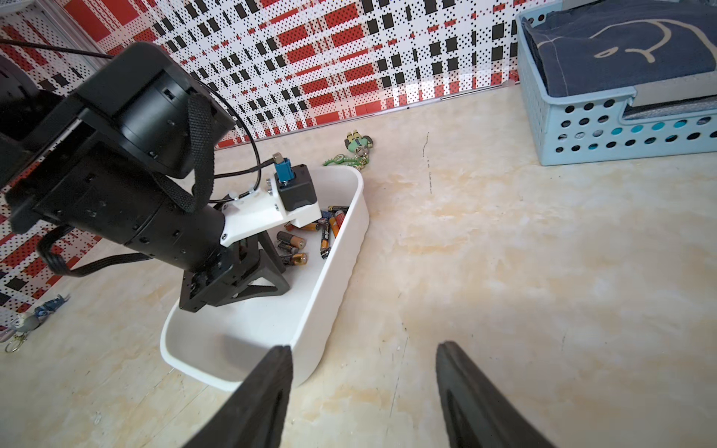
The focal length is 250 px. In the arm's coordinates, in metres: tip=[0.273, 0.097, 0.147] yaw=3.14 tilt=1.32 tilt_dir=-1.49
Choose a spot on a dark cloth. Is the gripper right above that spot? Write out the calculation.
Dark cloth: at (583, 64)
Where the gripper would land: (421, 439)
Offset right in the image ≈ 0.234 m
Offset up in the image ≈ 0.262 m
Image right, in the arm's axes = (cos(yaw), sin(yaw)) = (cos(3.14), sin(3.14)) = (-1.000, 0.002)
Image up, in the arm's axes = (-sin(yaw), cos(yaw)) = (-0.002, -1.000)
Move = offset right × image right + offset up × image up = 0.234 × (-1.000, 0.002) + 0.262 × (-0.002, -1.000) = (-0.235, -0.262) m
Target = tip + move = (0.273, 0.097) + (-0.235, -0.262) = (0.038, -0.165) m
Length of the move = √((-0.235)² + (-0.262)²) = 0.352 m
Lined up (within 0.02 m)? 0.352 ≥ 0.02, so no
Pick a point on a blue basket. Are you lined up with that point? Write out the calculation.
Blue basket: at (581, 128)
Where the gripper would land: (421, 439)
Offset right in the image ≈ 0.212 m
Offset up in the image ≈ 0.213 m
Image right, in the arm's axes = (cos(yaw), sin(yaw)) = (cos(3.14), sin(3.14)) = (-1.000, 0.002)
Image up, in the arm's axes = (-sin(yaw), cos(yaw)) = (-0.002, -1.000)
Move = offset right × image right + offset up × image up = 0.212 × (-1.000, 0.002) + 0.213 × (-0.002, -1.000) = (-0.212, -0.213) m
Target = tip + move = (0.273, 0.097) + (-0.212, -0.213) = (0.061, -0.116) m
Length of the move = √((-0.212)² + (-0.213)²) = 0.301 m
Lined up (within 0.02 m)? 0.301 ≥ 0.02, so no
